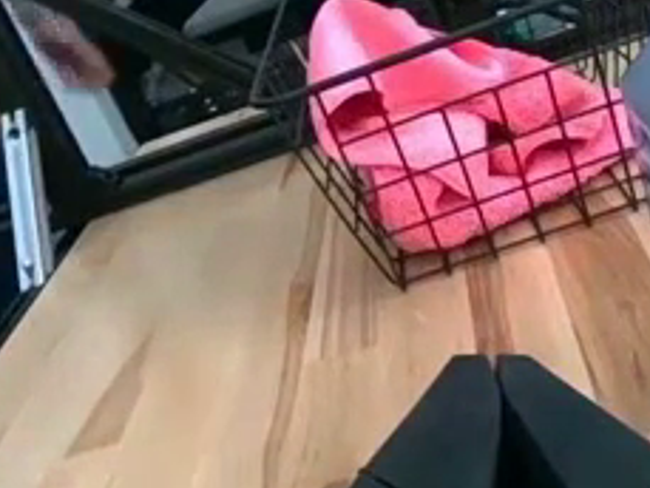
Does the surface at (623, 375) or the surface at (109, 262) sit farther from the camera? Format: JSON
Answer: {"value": "surface at (109, 262)"}
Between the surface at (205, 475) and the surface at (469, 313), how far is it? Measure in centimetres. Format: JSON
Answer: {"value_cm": 14.2}
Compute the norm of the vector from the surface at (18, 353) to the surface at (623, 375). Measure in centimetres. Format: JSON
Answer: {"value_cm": 40.7}
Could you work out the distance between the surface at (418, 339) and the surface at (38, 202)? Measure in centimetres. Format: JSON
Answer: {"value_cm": 42.0}
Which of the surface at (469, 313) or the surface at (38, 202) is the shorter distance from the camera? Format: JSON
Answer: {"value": "surface at (469, 313)"}
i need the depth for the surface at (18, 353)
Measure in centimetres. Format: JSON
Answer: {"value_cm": 61.7}
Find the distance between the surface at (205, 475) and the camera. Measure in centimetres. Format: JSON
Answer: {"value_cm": 41.4}
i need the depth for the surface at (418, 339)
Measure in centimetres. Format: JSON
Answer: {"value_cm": 44.3}
